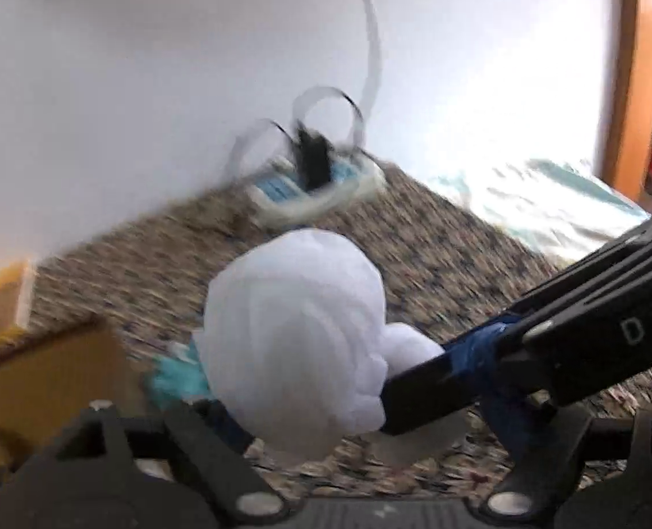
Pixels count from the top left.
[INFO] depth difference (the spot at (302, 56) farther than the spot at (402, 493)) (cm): 38.7
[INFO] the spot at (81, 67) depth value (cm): 48.2
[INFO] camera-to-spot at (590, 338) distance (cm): 8.1
